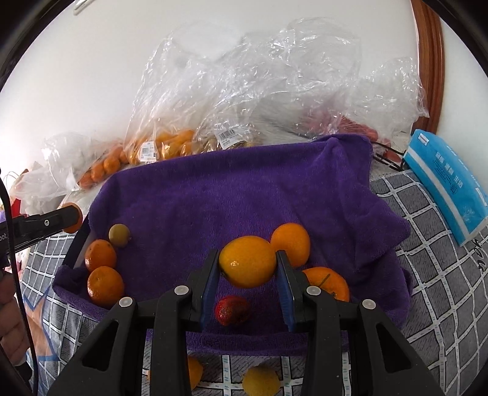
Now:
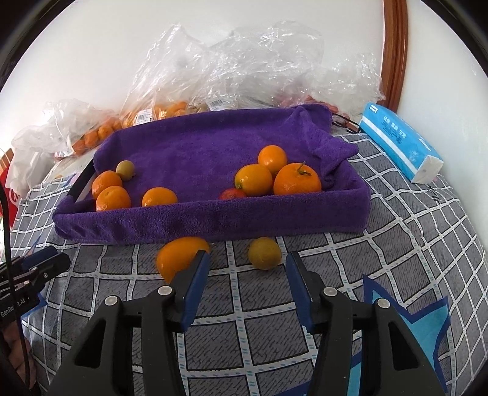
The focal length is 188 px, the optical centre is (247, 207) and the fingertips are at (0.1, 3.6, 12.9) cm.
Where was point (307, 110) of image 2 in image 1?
[341, 143]
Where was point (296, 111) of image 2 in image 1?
[328, 147]
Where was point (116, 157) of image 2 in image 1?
[115, 206]
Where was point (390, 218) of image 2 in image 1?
[426, 323]
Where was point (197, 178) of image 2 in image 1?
[196, 259]
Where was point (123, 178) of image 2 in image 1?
[117, 246]
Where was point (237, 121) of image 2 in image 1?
[251, 162]
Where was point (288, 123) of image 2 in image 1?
[317, 166]
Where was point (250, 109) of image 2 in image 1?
[268, 146]
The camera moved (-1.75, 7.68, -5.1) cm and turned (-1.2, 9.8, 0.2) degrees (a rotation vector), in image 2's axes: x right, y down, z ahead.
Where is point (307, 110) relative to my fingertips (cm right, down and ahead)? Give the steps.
Same point in image 1: (341, 143)
Lens distortion: too large to triangulate
Depth by eye ≈ 27.1 cm
Right of the camera ≈ 9.9 cm
Down from the camera ≈ -16.1 cm
From the fingertips = (right, down, depth) - fingertips = (9.9, -16.1, 27.1) - (0.1, 3.6, 12.9) = (9.8, -19.7, 14.2) cm
Between the fingers? no
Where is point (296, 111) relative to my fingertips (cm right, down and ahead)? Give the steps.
Same point in image 1: (328, 147)
Lens distortion: too large to triangulate
Depth by eye ≈ 26.6 cm
Right of the camera ≈ 7.8 cm
Down from the camera ≈ -15.4 cm
From the fingertips = (right, down, depth) - fingertips = (7.8, -15.4, 26.6) - (0.1, 3.6, 12.9) = (7.7, -19.0, 13.7) cm
Between the fingers? no
